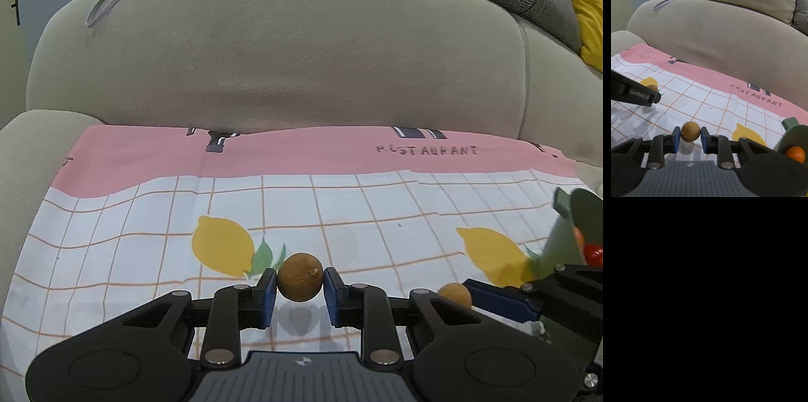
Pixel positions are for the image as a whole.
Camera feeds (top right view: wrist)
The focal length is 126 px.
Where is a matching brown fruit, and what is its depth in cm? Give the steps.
Location: (690, 131)
Endpoints: (689, 142), (691, 121)
Size in pixels = sqrt((691 - 689)^2 + (142 - 121)^2) = 21 px
True size: about 2.4 cm
Distance = focal length * true size / size in pixels = 126 * 2.4 / 21 = 14.4 cm
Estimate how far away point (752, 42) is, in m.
0.343
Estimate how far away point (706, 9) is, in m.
0.377
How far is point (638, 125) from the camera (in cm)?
19.1
